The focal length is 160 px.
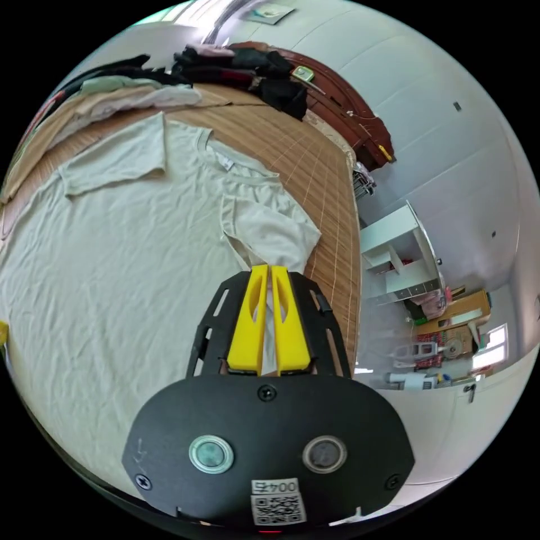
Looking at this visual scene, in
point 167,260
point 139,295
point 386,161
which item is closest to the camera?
point 139,295

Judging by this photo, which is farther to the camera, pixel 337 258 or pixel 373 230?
pixel 373 230

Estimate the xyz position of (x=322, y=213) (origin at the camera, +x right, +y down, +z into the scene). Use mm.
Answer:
(141, -165, 402)

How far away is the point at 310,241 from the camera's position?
0.314 meters

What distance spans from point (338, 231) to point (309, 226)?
139 mm

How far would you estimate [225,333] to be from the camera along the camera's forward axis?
0.069 m

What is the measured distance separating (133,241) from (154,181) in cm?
11.4

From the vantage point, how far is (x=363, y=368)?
116.3 cm

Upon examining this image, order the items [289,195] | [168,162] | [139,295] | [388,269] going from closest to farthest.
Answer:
1. [139,295]
2. [168,162]
3. [289,195]
4. [388,269]

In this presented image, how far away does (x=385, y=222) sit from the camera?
4.260 ft

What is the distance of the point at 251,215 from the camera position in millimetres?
263

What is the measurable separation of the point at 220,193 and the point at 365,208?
2.168m

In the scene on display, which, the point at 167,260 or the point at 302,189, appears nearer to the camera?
the point at 167,260

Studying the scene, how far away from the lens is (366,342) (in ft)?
4.226

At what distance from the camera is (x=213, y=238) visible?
0.217 meters

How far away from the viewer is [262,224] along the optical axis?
0.879 ft

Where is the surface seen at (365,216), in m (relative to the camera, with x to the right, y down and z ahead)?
(1.326, -0.795, 1.872)

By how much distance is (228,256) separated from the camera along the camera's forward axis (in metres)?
0.220

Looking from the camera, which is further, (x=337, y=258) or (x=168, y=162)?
(x=337, y=258)

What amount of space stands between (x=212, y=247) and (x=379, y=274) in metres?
2.216

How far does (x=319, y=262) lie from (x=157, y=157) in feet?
1.251

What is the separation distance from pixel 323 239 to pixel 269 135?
450mm

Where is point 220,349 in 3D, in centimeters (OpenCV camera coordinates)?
(-2.2, 3.4, 6.3)
